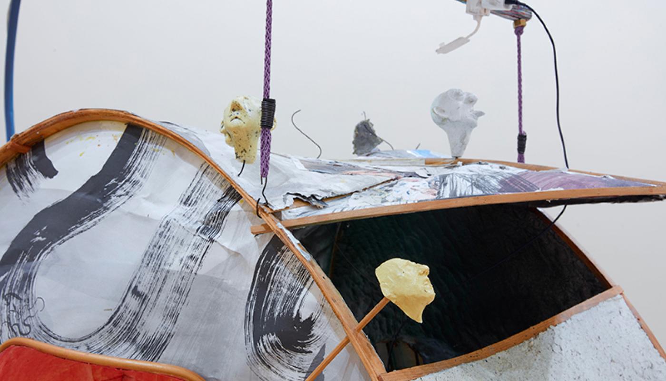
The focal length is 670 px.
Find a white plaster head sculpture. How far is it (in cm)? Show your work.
Pixel: (455, 117)
Endpoints: (451, 89), (461, 156)
Size in the image = sqrt((461 - 451)^2 + (156 - 89)^2) = 68 px
Physical size: about 10.0 cm
Depth = focal length * physical size / size in the image = 670 * 10.0 / 68 = 98.5 cm
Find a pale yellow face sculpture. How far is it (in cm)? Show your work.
Pixel: (243, 126)
Endpoints: (242, 96), (244, 161)
Size in the image = sqrt((244 - 242)^2 + (161 - 96)^2) = 65 px
Physical size: about 7.6 cm
Depth = focal length * physical size / size in the image = 670 * 7.6 / 65 = 78.3 cm
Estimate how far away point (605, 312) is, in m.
0.750
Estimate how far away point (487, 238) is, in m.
0.953
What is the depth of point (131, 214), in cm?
80.2
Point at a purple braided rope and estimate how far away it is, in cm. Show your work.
Pixel: (520, 87)
Endpoints: (519, 27), (521, 162)
Size in the image = sqrt((521 - 519)^2 + (162 - 27)^2) = 135 px
Physical size: about 19.7 cm
Depth = focal length * physical size / size in the image = 670 * 19.7 / 135 = 97.8 cm
